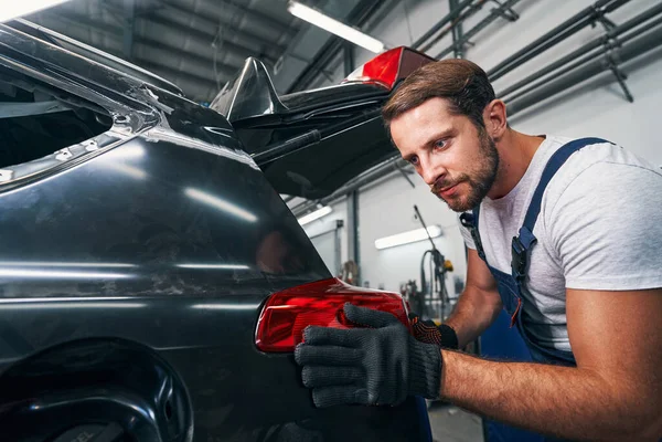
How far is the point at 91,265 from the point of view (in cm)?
50

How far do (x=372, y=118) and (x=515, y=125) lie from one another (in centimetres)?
323

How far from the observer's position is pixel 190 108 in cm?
74

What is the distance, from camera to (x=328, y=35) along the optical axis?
5.57 meters

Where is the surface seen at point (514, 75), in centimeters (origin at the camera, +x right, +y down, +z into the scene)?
(197, -156, 368)

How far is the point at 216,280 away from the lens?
1.89 ft

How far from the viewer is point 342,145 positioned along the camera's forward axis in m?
1.33

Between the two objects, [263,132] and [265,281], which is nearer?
[265,281]

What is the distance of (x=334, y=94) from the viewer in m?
1.07

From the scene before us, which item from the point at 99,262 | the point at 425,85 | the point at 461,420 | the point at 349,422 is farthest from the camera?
the point at 461,420

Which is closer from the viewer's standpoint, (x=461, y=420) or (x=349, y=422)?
(x=349, y=422)

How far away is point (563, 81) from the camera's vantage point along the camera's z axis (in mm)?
3113

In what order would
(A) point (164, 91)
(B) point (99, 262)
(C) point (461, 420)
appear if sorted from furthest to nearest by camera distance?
(C) point (461, 420) → (A) point (164, 91) → (B) point (99, 262)

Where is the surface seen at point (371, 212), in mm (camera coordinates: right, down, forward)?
(725, -149, 6176)

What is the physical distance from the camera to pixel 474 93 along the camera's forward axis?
112cm

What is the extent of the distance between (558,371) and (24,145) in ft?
4.44

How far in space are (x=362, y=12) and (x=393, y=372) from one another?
662 centimetres

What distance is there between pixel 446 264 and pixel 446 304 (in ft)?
1.66

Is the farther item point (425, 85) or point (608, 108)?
point (608, 108)

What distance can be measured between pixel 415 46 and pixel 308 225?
4.65 meters

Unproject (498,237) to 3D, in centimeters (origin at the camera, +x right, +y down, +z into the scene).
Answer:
(62, 6, 127)

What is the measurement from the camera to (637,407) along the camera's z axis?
726mm

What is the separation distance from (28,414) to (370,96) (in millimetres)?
1084
